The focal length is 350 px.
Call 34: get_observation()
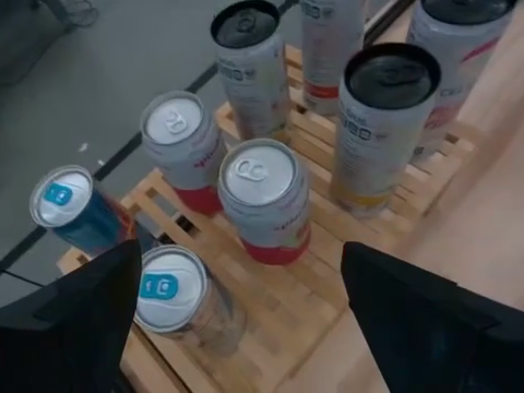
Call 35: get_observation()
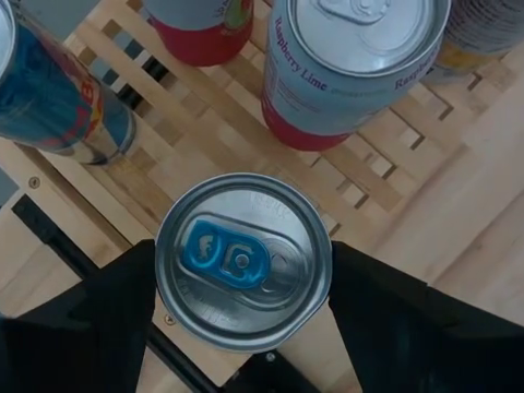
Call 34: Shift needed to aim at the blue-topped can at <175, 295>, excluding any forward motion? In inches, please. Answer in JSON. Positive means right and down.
{"right_in": -1.4, "down_in": 2.7}

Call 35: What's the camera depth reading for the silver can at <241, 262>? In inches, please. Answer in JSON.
{"value_in": 4.1}

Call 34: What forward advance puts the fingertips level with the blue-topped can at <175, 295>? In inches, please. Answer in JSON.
{"value_in": 3.1}

